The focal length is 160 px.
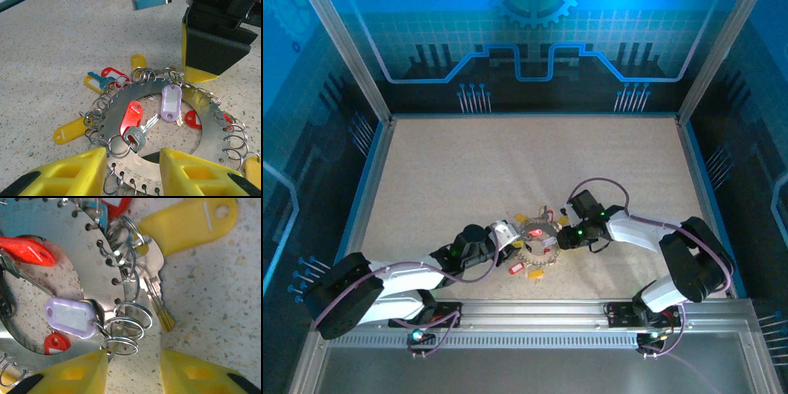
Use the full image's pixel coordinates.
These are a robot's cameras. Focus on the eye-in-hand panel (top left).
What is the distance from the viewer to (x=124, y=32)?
305 mm

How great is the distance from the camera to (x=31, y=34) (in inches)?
13.41

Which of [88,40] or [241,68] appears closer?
[241,68]

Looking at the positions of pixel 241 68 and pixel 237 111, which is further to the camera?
pixel 241 68

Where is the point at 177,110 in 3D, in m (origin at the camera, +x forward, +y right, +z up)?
(0.181, 0.053, -0.014)

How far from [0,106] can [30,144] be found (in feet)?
0.299

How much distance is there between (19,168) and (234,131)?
23.2 centimetres

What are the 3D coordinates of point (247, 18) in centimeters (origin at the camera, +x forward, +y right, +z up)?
(12.7, 9.5, 6.4)

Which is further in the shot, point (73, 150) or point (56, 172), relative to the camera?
point (73, 150)

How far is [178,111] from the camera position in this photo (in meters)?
0.180

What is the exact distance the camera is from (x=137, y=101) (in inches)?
7.48

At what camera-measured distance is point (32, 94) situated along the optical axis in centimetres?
23.3

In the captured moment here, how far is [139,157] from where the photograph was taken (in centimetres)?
16.3

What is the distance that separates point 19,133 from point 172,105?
191 millimetres

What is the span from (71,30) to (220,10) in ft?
0.960

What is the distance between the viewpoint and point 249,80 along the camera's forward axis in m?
0.204

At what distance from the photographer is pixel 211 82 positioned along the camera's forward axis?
0.687 feet
